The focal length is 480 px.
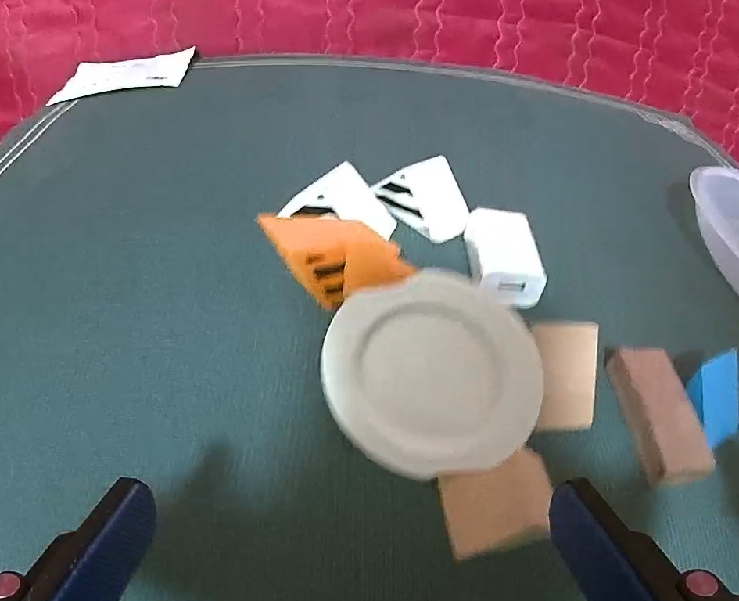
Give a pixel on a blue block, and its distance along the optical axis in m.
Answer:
(717, 390), 0.156 m

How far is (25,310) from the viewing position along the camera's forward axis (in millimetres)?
167

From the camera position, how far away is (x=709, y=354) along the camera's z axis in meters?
0.182

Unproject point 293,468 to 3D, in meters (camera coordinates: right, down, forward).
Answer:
(-0.022, 0.048, 0.130)

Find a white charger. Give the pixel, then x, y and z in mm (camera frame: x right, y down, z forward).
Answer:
(506,257), at (57, -18, 195)

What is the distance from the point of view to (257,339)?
167 millimetres

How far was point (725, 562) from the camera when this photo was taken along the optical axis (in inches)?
4.26

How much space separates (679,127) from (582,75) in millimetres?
140

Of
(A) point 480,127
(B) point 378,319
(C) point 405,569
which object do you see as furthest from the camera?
(A) point 480,127

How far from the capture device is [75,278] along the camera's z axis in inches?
7.26

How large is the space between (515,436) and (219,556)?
0.297 ft

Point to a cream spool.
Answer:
(432, 375)

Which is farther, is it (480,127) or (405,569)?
(480,127)

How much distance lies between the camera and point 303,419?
0.143m

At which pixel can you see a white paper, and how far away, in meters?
[127,77], 0.402 meters

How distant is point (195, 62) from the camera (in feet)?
1.496

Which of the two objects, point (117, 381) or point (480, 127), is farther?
point (480, 127)

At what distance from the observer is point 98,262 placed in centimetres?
19.3

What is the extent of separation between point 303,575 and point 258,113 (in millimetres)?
319

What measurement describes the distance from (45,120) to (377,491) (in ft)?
1.391

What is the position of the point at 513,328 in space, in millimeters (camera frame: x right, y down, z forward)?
(42, 8, 137)
